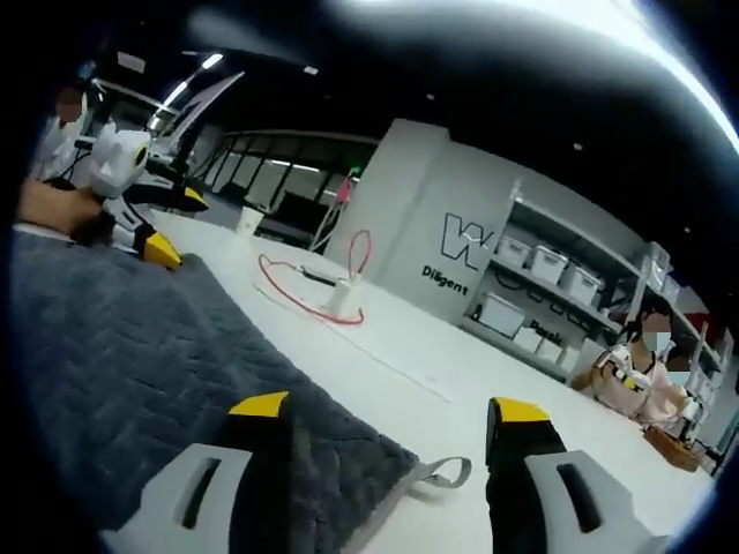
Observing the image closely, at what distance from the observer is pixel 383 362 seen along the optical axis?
11.64 inches

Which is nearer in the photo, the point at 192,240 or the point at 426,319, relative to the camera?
the point at 192,240

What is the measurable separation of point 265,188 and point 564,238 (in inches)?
187.07

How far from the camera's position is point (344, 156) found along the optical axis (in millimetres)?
3493

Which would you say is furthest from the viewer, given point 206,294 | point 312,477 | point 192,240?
point 192,240

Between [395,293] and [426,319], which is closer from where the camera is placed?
[426,319]

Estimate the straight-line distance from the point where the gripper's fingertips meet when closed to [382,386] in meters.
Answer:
0.12

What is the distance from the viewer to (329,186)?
3561 millimetres

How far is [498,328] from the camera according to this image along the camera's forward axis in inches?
76.80

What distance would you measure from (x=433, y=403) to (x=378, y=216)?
8.275 ft

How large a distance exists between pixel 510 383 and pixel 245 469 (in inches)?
20.73

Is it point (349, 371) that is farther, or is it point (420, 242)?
point (420, 242)

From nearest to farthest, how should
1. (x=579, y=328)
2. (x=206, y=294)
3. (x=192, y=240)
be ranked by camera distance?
1. (x=206, y=294)
2. (x=192, y=240)
3. (x=579, y=328)

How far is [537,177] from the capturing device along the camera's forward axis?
2174 mm

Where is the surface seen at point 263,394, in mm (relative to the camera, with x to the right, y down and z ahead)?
(-73, 64, 125)

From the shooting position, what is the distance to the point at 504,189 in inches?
91.20

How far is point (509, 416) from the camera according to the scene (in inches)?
3.18

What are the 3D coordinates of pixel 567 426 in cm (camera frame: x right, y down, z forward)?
(33.8, 25.6, 29.9)

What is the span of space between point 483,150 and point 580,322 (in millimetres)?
2236

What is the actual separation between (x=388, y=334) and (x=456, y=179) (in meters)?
2.57

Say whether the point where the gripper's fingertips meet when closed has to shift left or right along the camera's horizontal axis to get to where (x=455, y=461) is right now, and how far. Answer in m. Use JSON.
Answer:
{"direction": "right", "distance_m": 0.046}

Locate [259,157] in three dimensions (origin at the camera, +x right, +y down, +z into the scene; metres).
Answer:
(-2.626, -2.749, 4.115)

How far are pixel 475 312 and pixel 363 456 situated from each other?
2194 mm

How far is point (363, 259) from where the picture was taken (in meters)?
2.61

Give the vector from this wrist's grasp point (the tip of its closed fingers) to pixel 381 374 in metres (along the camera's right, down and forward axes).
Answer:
(-0.014, 0.041, 0.133)

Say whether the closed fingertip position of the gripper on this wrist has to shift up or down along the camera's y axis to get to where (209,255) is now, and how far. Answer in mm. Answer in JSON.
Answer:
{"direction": "up", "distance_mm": 111}

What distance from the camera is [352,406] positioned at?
18.1 cm
